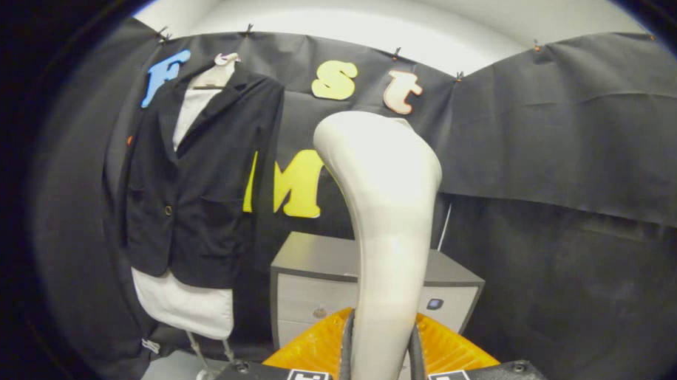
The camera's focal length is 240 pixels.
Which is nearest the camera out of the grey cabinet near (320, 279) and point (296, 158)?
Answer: the grey cabinet near (320, 279)
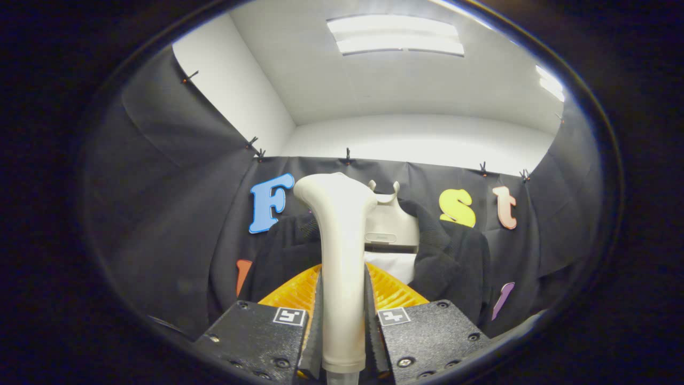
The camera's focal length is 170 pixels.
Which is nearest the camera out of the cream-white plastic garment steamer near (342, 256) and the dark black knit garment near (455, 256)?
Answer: the cream-white plastic garment steamer
